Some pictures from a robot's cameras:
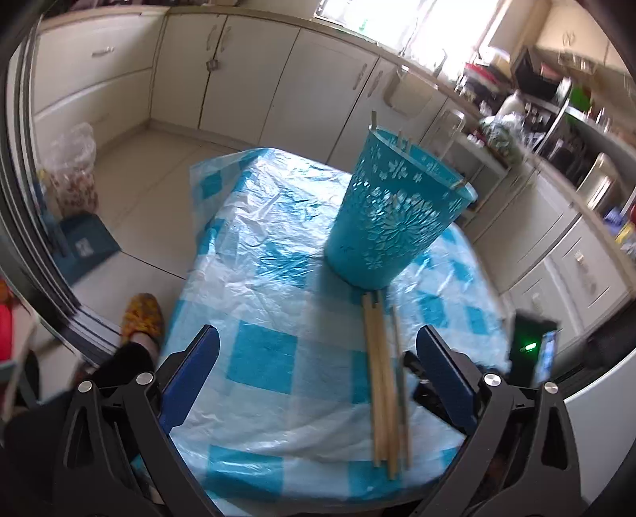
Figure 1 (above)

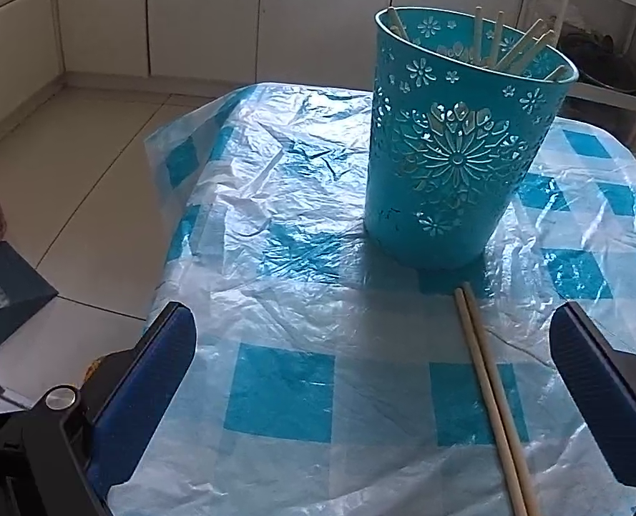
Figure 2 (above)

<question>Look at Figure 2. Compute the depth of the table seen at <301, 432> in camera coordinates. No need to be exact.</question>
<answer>23 centimetres</answer>
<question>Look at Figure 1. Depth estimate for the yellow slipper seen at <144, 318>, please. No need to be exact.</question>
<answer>49 centimetres</answer>
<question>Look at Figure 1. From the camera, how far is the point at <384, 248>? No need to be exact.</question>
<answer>25 centimetres</answer>
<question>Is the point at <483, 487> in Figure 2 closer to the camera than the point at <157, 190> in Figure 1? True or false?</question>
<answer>true</answer>
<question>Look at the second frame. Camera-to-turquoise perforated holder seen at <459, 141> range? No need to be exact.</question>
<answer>24 centimetres</answer>
